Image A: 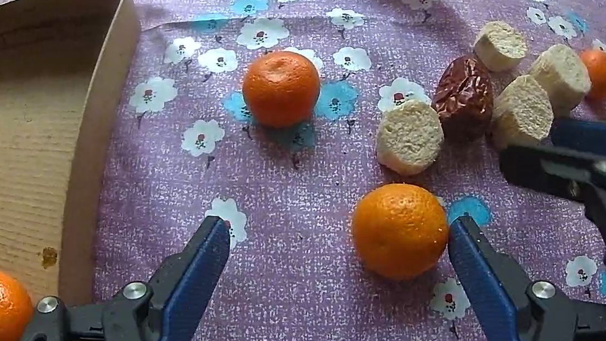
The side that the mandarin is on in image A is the right.
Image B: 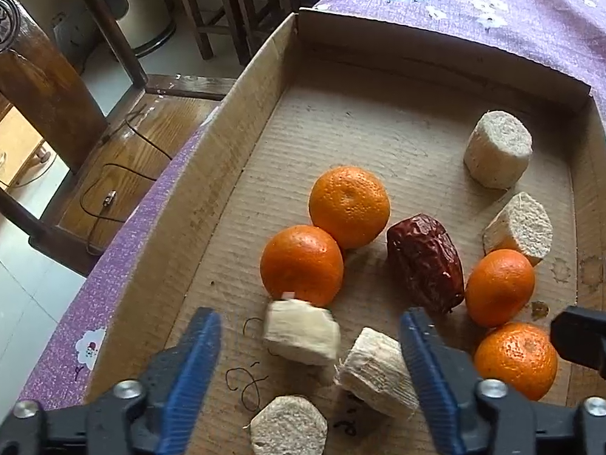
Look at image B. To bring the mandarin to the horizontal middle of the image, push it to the left.
